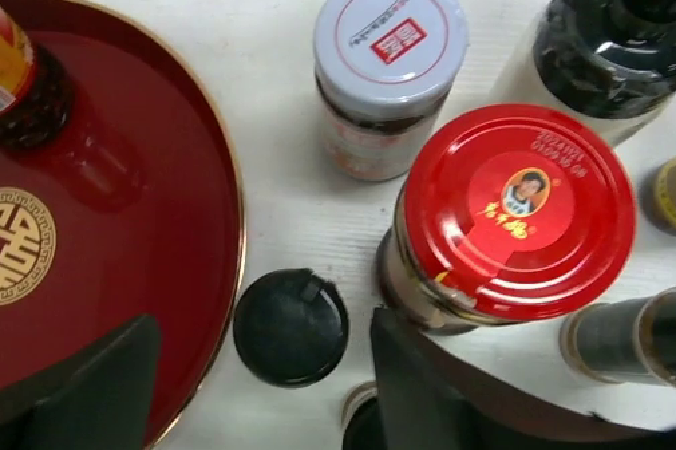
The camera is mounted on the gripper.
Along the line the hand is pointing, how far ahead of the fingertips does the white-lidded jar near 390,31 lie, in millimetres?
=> Approximately 122 mm
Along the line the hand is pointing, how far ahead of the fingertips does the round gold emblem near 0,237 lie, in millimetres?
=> Approximately 127 mm
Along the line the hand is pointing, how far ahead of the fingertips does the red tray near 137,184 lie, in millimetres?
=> Approximately 149 mm
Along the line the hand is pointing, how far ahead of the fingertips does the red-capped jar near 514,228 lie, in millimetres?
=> Approximately 21 mm
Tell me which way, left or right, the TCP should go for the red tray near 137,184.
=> Left
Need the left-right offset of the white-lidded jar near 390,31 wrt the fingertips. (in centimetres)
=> Right 5.0 cm
